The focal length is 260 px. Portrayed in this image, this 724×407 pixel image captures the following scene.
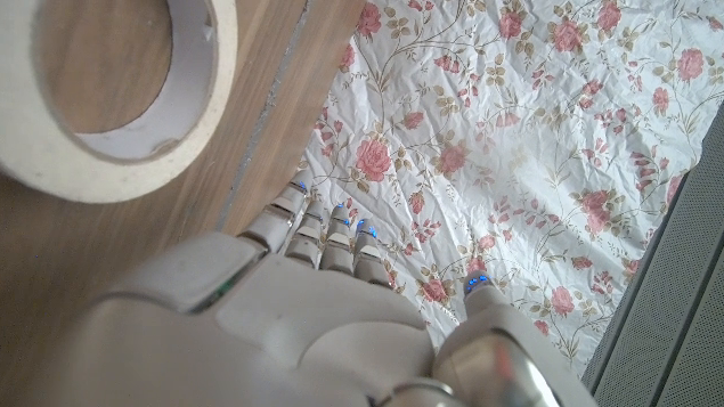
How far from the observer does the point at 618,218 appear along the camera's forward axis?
23.17 inches

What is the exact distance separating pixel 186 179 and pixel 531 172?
64.1 cm

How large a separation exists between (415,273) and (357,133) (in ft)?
1.023

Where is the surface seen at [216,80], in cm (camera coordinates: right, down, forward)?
(-8.2, -6.4, 14.7)

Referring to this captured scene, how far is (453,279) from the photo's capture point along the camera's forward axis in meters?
0.572

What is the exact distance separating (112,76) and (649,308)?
1.711 metres

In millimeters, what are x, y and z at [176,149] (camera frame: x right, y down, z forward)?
(-98, -26, 137)

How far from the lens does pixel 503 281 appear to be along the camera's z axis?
1.899 ft

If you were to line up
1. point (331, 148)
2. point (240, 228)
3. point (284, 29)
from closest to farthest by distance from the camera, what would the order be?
point (284, 29) → point (240, 228) → point (331, 148)

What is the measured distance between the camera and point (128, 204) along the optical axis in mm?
154

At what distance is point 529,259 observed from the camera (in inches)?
23.19

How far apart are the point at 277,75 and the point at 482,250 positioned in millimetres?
522

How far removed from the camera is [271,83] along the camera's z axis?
0.894 ft

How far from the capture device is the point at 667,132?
566 mm

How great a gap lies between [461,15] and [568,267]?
580mm

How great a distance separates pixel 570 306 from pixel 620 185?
28.2 cm

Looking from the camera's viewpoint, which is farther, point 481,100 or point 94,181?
point 481,100

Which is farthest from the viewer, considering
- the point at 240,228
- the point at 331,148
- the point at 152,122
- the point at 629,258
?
the point at 629,258

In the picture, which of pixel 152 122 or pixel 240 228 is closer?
pixel 152 122

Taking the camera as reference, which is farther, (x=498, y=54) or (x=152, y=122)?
(x=498, y=54)

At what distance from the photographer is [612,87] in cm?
55.0

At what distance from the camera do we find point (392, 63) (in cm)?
54.7

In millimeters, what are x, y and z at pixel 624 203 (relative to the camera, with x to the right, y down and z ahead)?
(606, 1, 582)
